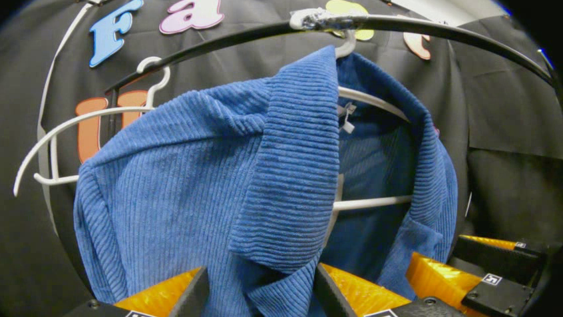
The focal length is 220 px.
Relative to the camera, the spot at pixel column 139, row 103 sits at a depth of 0.482 metres.
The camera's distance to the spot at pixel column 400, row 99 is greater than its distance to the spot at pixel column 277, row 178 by 0.033 metres.
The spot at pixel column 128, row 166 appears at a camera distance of 0.100 metres.
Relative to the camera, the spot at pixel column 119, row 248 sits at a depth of 0.091 metres.
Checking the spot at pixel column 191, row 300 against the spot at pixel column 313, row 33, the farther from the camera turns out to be the spot at pixel column 313, row 33.
